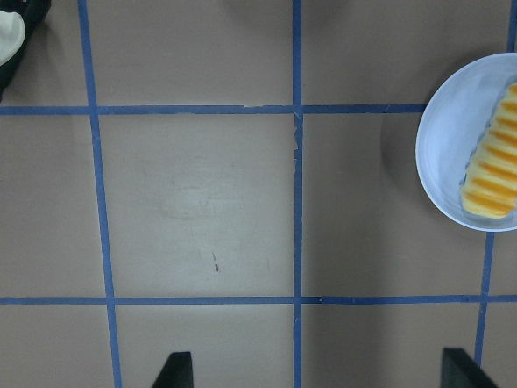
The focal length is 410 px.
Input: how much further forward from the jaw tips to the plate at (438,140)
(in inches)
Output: 13.0 in
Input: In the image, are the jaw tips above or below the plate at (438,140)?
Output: below
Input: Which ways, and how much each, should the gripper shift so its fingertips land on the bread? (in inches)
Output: 9.2 in to the right / 3.7 in up / 11.5 in forward
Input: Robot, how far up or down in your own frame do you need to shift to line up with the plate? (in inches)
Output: 4.2 in up
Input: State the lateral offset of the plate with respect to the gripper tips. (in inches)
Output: 6.7 in to the right
